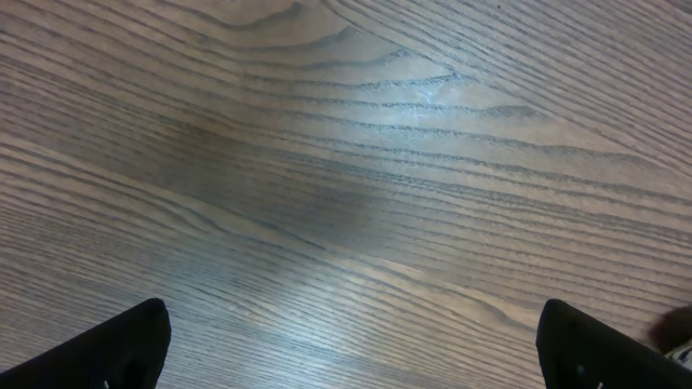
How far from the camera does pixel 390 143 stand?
209mm

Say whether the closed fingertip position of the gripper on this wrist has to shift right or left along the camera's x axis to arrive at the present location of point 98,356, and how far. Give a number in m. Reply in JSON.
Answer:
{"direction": "left", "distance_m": 0.050}

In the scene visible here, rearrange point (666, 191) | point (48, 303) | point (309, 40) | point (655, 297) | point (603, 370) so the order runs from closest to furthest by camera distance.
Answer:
point (603, 370)
point (309, 40)
point (48, 303)
point (666, 191)
point (655, 297)

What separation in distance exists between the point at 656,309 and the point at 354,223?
0.24 meters

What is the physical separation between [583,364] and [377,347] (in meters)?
0.19

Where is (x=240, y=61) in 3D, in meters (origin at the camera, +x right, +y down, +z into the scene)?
(-0.058, -0.073, 0.190)

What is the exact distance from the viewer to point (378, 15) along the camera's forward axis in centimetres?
19.1

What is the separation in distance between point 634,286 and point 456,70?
0.673ft

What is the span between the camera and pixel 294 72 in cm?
19.4

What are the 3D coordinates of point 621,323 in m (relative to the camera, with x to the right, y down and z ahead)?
(0.203, 0.095, 0.258)

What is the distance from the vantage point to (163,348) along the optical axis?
0.10 meters

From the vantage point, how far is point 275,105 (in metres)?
0.20

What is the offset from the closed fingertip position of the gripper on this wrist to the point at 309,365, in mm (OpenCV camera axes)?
(-25, 83, 145)

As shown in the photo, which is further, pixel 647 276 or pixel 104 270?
pixel 647 276

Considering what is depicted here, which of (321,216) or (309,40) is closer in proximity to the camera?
(309,40)

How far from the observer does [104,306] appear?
0.22 m

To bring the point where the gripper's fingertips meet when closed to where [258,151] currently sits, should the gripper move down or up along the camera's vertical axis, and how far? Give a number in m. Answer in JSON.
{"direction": "up", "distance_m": 0.059}

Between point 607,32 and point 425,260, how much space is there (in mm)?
174

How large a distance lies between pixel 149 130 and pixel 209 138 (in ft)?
0.11

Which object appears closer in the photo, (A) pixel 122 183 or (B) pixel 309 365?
(A) pixel 122 183

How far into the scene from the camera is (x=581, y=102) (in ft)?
0.70

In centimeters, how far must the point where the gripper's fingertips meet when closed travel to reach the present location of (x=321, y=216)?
12.3

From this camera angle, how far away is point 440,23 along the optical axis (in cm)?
19.5

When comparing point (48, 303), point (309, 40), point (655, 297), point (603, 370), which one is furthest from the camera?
point (655, 297)

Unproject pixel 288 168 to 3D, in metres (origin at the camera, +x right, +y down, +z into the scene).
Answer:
(-0.035, -0.016, 0.206)

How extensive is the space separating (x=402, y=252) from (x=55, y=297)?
216 mm

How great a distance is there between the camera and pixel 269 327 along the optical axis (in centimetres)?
23.0
